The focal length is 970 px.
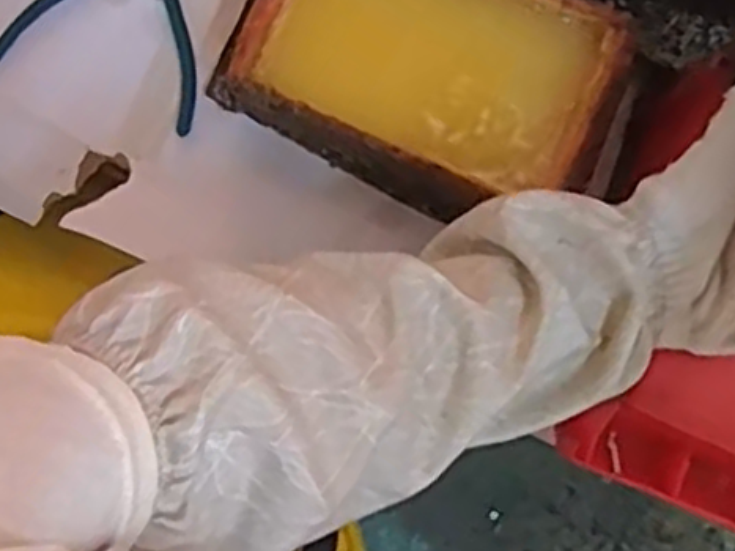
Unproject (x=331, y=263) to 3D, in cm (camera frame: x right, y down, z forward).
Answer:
(-1.5, -0.5, 40.2)

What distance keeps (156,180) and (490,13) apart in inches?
8.49

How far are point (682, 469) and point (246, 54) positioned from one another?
30.1 centimetres

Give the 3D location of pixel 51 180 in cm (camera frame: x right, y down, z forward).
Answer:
(-18.8, -5.6, 55.7)

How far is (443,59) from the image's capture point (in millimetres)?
544

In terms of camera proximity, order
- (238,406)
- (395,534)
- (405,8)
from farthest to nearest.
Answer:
(395,534) > (405,8) > (238,406)

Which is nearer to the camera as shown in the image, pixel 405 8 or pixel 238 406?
pixel 238 406

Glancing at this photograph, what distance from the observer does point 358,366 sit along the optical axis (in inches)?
14.37

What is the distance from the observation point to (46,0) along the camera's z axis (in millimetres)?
559

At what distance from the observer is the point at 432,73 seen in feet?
1.78

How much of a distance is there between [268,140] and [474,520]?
890 mm

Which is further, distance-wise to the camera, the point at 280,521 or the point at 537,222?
the point at 537,222

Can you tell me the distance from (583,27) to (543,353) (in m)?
0.22

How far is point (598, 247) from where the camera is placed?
0.42 m

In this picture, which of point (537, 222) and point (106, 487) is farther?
point (537, 222)

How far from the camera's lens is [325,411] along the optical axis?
362mm

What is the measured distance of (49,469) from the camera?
26.9 centimetres

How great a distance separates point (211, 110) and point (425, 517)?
89.1cm

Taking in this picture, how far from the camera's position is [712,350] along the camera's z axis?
458 millimetres

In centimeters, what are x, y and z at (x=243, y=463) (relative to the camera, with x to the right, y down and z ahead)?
(-4.4, 6.5, 34.9)

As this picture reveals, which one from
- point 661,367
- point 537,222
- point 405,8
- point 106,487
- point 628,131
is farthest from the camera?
point 628,131

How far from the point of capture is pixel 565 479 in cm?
135.6

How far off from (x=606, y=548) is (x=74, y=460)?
120.5 centimetres
